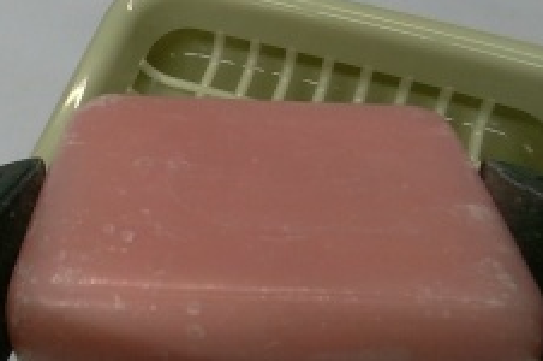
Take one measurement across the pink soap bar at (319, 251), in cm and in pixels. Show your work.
True size ≈ 7.0 cm
Edge pixels: (25, 241), (519, 259)
Size in pixels = √((519 - 25)² + (259 - 241)²) = 494 px
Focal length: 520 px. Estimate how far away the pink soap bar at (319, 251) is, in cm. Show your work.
Depth = focal length · true size / size in pixels = 520 · 7.0 / 494 = 7.4 cm
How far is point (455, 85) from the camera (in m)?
0.123
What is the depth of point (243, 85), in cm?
13.6
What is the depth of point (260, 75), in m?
0.137
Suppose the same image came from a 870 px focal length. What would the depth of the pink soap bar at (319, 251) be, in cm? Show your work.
Depth = focal length · true size / size in pixels = 870 · 7.0 / 494 = 12.3 cm
